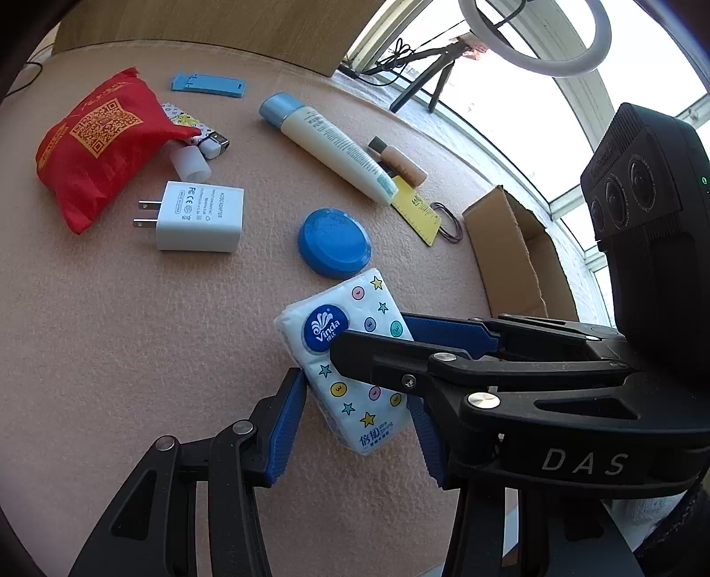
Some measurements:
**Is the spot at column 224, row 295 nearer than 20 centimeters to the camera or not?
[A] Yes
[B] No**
A

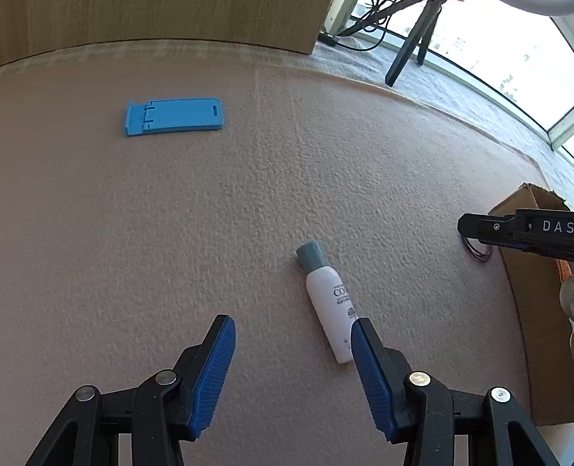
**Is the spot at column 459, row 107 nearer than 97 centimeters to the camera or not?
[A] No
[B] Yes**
B

